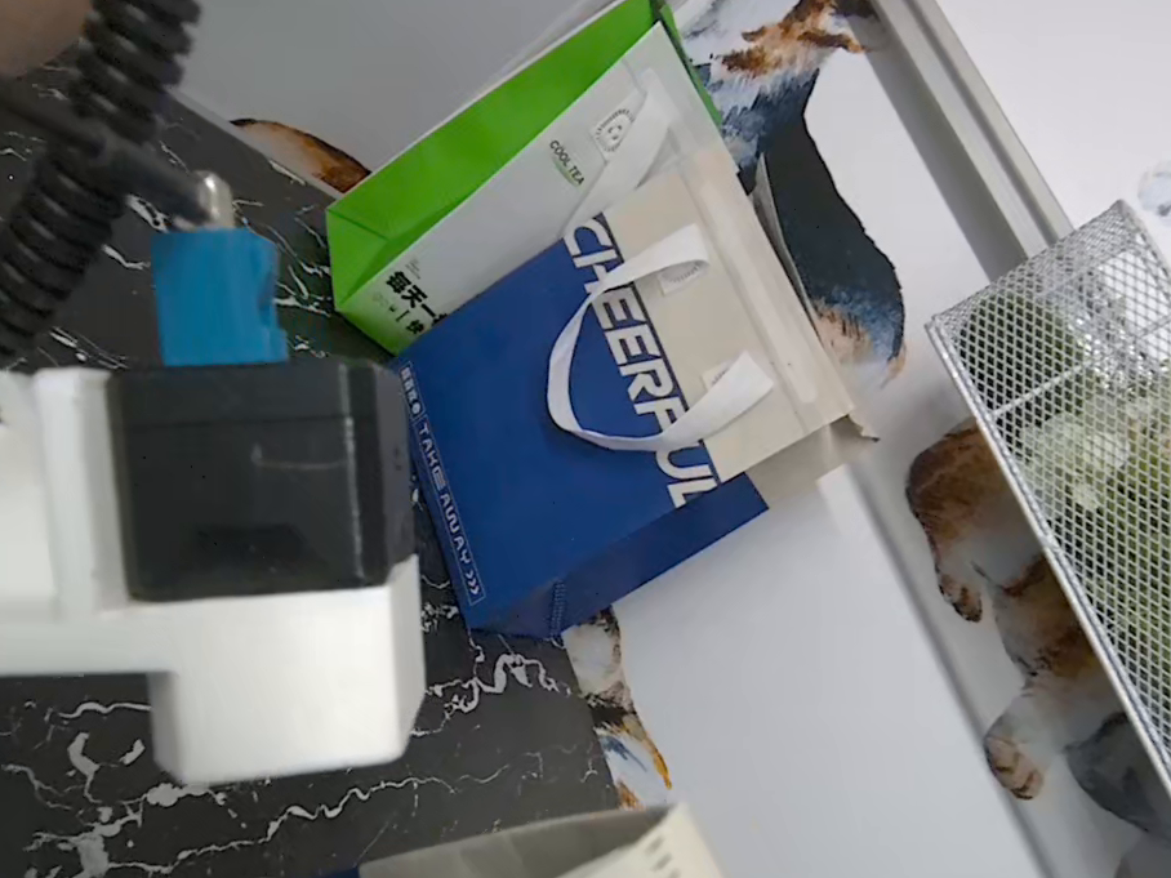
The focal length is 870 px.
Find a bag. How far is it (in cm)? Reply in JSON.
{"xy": [492, 186], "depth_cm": 55.1}
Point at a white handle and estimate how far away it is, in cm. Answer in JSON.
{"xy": [681, 255], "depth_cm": 52.5}
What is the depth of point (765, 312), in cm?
51.6
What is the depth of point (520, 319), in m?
0.570
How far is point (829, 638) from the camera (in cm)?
61.7
